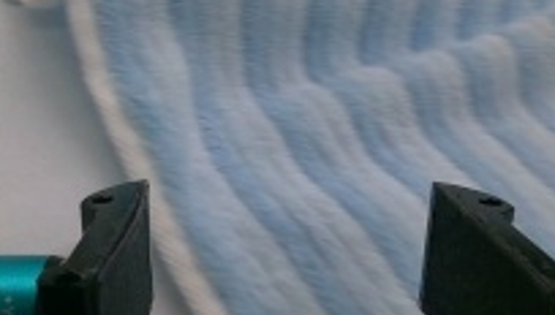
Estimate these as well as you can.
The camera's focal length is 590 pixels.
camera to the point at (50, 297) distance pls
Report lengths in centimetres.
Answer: 6.7
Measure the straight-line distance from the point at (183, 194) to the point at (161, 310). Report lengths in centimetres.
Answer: 2.5
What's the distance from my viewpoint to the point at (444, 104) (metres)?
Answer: 0.179
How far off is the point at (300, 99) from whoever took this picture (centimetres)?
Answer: 16.5
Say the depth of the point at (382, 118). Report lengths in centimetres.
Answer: 16.9
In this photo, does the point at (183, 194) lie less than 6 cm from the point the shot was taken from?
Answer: No.
